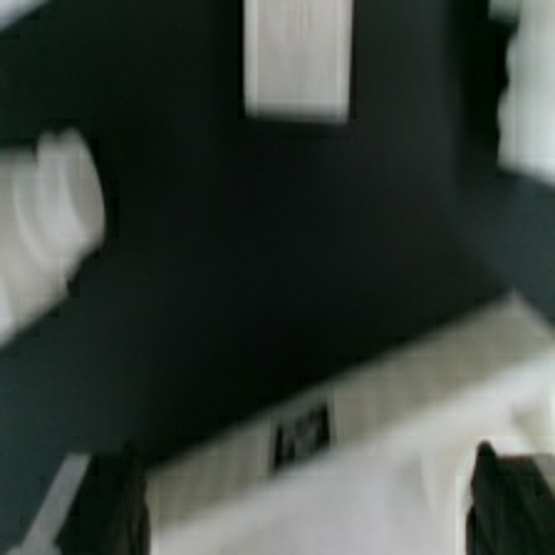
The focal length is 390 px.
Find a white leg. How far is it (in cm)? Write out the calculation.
Position in the image: (303, 55)
Opposite edges: (244, 61), (350, 61)
Apparent span = 350 - 244 = 106 px
True span ≈ 3.0 cm
Depth = focal length * true span / apparent span = 390 * 3.0 / 106 = 11.0 cm
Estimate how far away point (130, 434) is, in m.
0.161
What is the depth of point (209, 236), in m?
0.148
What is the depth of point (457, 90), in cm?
13.7
